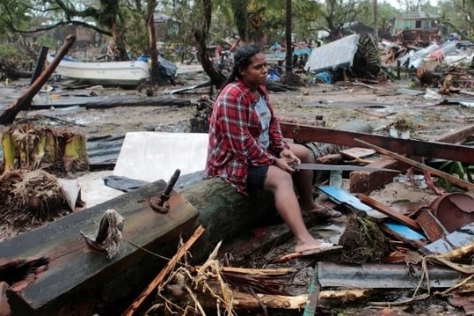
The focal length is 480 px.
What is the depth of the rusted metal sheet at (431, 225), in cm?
358.5
